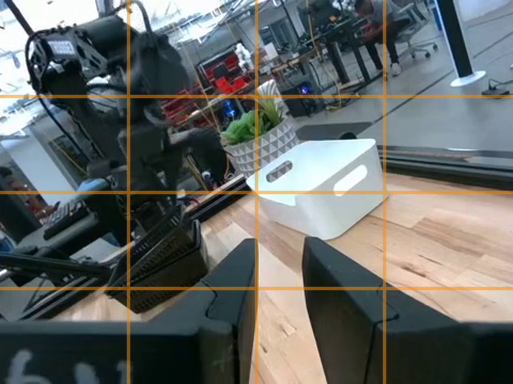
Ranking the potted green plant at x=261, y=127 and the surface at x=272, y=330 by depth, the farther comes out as the potted green plant at x=261, y=127.
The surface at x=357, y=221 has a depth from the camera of 473 mm.
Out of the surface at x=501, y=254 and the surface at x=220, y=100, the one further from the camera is the surface at x=220, y=100.
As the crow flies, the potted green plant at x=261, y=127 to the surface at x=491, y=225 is 463 mm.
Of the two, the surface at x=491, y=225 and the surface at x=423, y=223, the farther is the surface at x=423, y=223.
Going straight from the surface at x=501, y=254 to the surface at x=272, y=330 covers 229 mm.
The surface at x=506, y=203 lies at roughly 370 mm from the camera.
